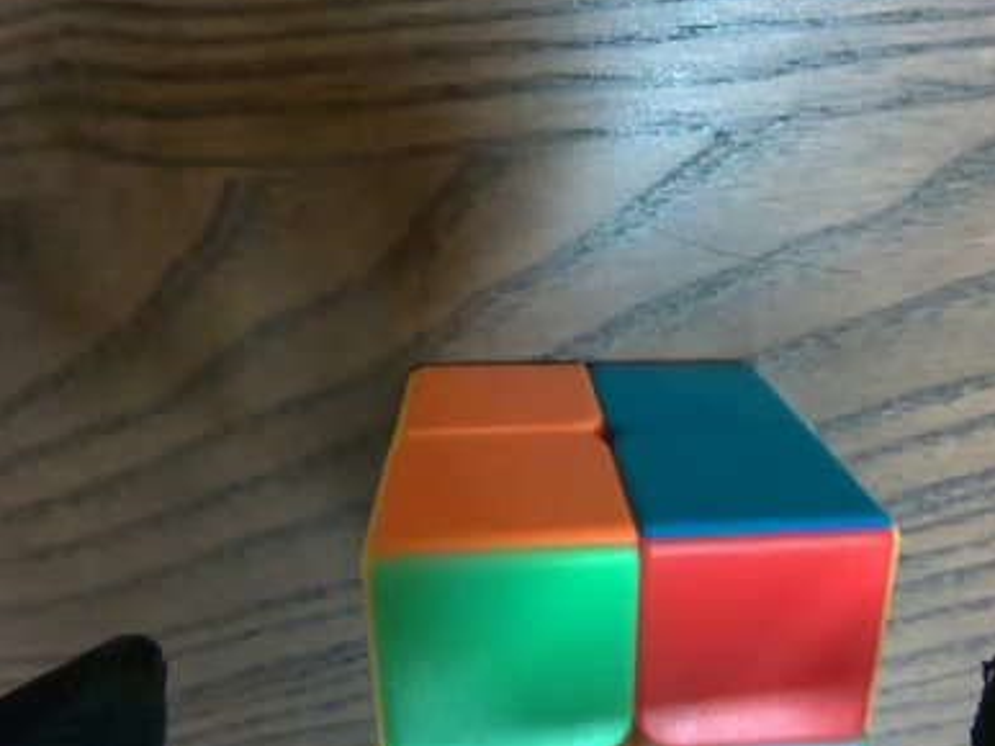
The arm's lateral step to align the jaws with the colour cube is 6 mm right.
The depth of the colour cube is 77 mm.
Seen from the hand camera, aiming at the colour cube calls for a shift up.
